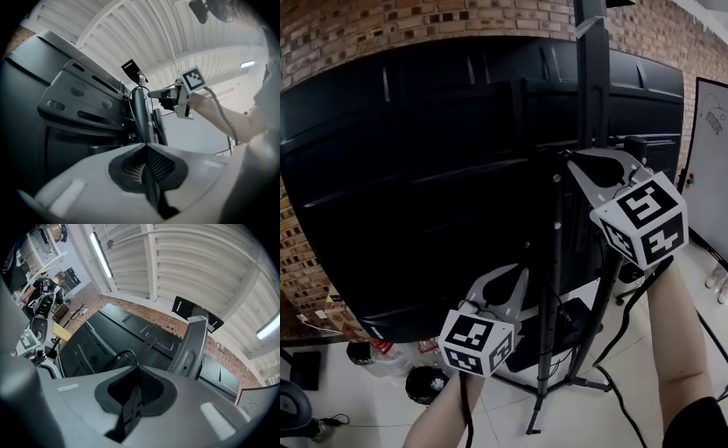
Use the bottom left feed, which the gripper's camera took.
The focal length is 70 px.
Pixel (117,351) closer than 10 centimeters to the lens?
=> No.
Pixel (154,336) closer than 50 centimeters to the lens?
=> Yes.
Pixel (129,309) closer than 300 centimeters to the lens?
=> Yes.
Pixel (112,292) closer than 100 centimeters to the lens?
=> No.
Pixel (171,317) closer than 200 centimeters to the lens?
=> Yes.
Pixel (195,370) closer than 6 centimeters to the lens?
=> No.
